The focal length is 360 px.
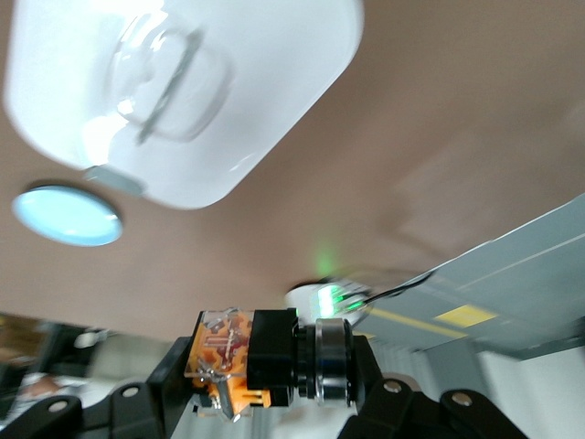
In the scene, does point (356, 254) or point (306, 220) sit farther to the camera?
point (356, 254)

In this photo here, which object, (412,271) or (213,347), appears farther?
(412,271)

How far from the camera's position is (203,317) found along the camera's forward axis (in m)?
0.153

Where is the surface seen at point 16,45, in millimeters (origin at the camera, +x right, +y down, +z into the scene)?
(-235, -148, 297)

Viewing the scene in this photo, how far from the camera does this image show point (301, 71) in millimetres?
318

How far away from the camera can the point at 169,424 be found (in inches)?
4.83

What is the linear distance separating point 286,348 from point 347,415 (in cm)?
70.9

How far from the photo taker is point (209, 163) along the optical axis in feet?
1.352

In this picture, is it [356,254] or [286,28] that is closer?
[286,28]

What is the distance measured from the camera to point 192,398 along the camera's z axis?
0.446 ft

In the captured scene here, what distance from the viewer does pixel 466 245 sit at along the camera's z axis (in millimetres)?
829

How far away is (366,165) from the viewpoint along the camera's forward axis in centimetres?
61.7

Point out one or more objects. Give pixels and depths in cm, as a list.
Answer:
- switch [260,359]: 13.0 cm

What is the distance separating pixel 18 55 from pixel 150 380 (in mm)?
329

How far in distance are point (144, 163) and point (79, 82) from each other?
0.106 m

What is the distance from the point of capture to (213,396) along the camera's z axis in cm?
13.3

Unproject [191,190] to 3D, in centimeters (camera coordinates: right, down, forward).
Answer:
(-13.1, -3.8, 44.8)

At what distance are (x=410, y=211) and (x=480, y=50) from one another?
1.104 ft
